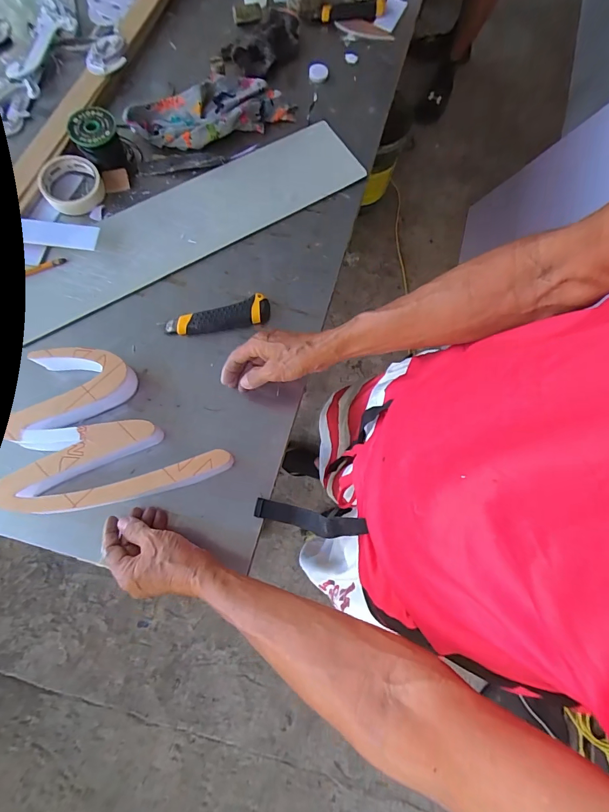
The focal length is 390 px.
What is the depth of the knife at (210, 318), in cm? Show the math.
Opposite edges: (166, 333), (269, 303)
True span across the view ≈ 15.9 cm
Apparent span = √((269 - 166)² + (333 - 303)²) = 107 px
Distance from the camera = focal length × true span / apparent span = 390 × 15.9 / 107 = 58.0 cm
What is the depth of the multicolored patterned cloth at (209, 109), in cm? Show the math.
Opposite edges: (132, 131), (280, 92)
True span across the view ≈ 25.9 cm
Apparent span = √((280 - 132)² + (131 - 92)²) = 153 px
Distance from the camera = focal length × true span / apparent span = 390 × 25.9 / 153 = 66.0 cm
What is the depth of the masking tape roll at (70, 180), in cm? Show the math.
Opposite edges: (37, 186), (104, 186)
True span across the view ≈ 10.5 cm
Apparent span = 104 - 37 = 67 px
Distance from the camera = focal length × true span / apparent span = 390 × 10.5 / 67 = 61.1 cm
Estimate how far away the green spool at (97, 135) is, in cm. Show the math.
Opposite edges: (86, 107), (107, 171)
True span across the view ≈ 10.5 cm
Apparent span = √((107 - 86)² + (171 - 107)²) = 67 px
Distance from the camera = focal length × true span / apparent span = 390 × 10.5 / 67 = 61.1 cm
